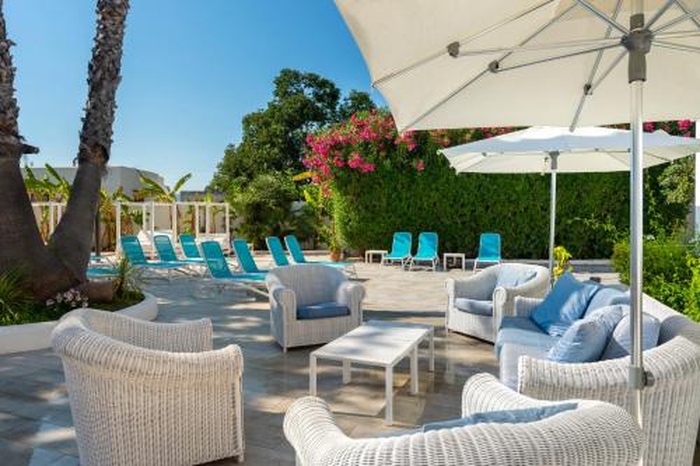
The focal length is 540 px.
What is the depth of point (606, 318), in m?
3.48
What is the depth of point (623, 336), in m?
3.22
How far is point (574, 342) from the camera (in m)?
3.19
